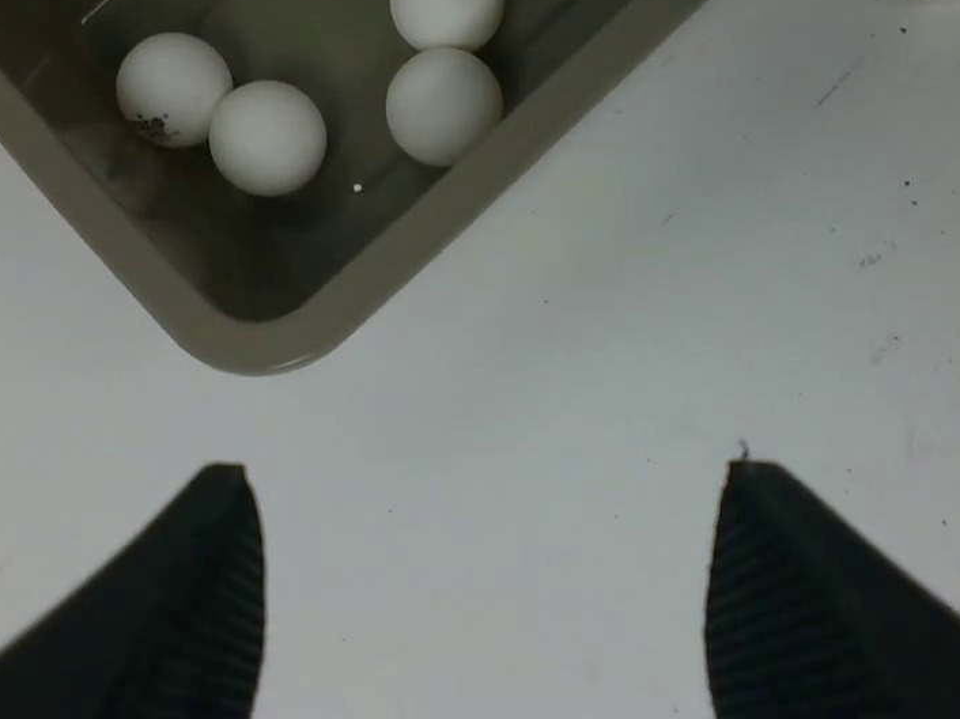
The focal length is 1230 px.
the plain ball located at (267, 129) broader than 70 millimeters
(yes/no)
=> No.
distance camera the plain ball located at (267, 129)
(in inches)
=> 16.1 inches.
